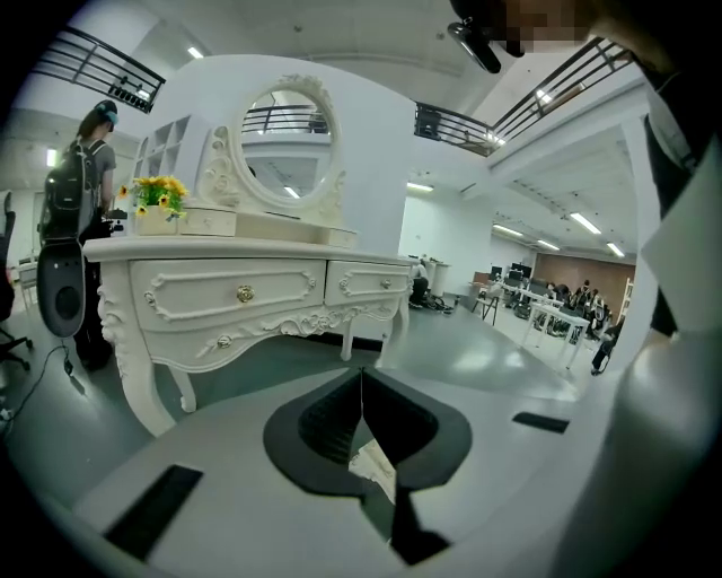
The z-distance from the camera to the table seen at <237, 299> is 27.4 cm.
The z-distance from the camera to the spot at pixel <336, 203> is 82.8 cm.
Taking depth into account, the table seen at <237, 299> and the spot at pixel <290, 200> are 55.6 cm apart.
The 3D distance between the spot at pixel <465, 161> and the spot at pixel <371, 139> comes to 255.8 cm.
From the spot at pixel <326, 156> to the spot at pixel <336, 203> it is 25.3 cm.
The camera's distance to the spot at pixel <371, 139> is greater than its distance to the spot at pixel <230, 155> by 51.5 cm.
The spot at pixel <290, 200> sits 65.7 cm from the camera.
